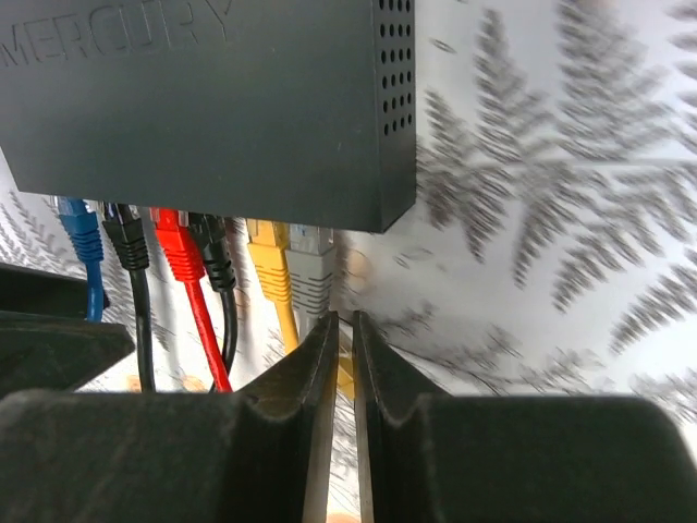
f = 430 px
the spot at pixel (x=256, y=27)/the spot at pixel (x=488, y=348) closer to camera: spot at pixel (x=256, y=27)
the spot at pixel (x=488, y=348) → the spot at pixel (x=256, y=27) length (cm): 10.8
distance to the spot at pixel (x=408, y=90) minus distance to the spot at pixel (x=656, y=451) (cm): 7.3
